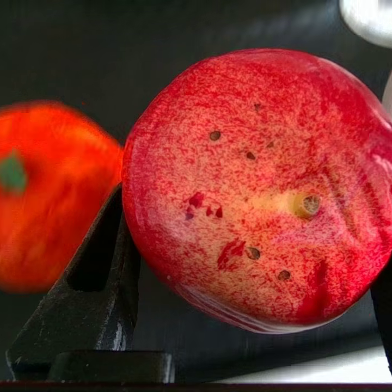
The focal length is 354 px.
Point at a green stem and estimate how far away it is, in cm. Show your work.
Location: (19, 190)
Endpoints: (3, 158), (17, 194)
Apparent span = sqrt((17 - 3)**2 + (194 - 158)**2) = 39 px
True span ~ 1.6 cm
Depth = focal length * true span / apparent span = 354 * 1.6 / 39 = 14.5 cm
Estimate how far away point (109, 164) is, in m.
0.152
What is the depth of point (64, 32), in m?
0.217
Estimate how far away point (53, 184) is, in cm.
14.2
